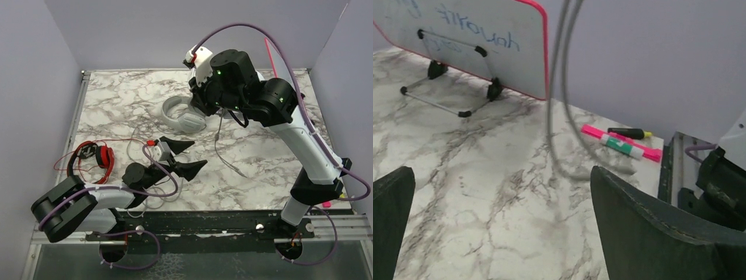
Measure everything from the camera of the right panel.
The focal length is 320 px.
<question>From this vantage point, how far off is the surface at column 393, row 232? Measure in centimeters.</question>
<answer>I'd say 11.4 cm.</answer>
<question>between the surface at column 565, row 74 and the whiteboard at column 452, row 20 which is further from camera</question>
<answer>The surface at column 565, row 74 is farther.</answer>
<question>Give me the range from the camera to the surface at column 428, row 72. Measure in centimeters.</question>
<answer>About 68.0 cm.</answer>
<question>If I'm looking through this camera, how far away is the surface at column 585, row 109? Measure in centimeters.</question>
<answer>I'd say 75.3 cm.</answer>
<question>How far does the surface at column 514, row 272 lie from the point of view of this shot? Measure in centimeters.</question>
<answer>The depth is 34.7 cm.</answer>
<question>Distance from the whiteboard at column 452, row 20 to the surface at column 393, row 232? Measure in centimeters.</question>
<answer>Estimated: 47.8 cm.</answer>
